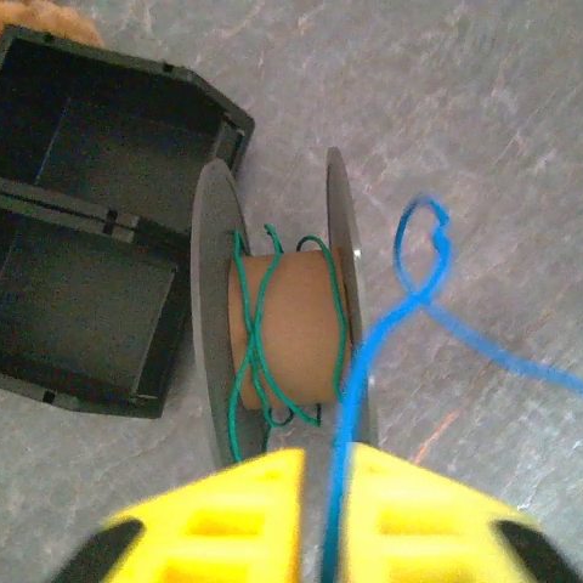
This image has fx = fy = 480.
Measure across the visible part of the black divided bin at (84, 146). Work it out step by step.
Physical size ≈ 23.7 cm
Opposite edges: (20, 393), (128, 57)
Size in the image = √((128 - 20)² + (393 - 57)²) = 353 px
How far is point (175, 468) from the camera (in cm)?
36.6
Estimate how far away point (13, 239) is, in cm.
39.0
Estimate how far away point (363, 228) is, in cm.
39.6
